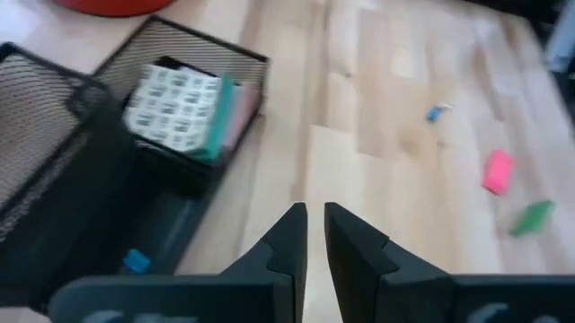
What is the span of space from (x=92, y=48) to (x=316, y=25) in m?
0.251

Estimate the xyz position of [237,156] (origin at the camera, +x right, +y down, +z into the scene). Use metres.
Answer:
(-0.047, -0.005, 0.262)

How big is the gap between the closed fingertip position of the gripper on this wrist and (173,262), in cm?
14.8

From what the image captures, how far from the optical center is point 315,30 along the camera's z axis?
0.366 meters

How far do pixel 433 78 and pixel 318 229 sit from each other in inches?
10.34

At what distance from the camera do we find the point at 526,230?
0.950 feet

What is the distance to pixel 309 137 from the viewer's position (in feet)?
0.952

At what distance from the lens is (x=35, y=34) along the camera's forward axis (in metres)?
0.275

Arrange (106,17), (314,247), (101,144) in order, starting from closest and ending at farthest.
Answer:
(101,144), (314,247), (106,17)

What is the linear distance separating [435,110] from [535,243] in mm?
170

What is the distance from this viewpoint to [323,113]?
30.8cm

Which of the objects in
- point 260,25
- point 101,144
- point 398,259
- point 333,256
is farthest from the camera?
point 260,25

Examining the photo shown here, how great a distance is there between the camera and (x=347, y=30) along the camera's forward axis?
379 mm

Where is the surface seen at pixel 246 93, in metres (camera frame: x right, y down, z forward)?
(-0.037, -0.058, 0.250)

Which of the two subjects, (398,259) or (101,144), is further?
(101,144)

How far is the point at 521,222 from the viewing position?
0.294 meters

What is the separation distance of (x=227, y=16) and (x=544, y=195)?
41.6 cm

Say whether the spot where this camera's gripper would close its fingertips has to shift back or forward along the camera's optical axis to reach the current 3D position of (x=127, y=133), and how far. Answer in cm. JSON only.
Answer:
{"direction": "forward", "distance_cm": 8.1}

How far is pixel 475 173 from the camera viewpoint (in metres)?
0.315

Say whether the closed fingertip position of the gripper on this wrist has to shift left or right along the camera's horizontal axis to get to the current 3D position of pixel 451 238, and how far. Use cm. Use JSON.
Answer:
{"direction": "right", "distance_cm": 14.2}

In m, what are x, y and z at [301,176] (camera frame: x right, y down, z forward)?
(0.011, 0.013, 0.268)

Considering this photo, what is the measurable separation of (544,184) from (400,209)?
19.6 cm

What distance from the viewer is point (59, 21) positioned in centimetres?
28.4

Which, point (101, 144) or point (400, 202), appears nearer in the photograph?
point (101, 144)

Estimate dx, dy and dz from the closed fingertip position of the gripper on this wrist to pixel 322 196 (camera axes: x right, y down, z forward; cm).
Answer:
(1.9, 1.3, 15.3)

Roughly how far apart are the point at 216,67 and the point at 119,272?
17.4 centimetres
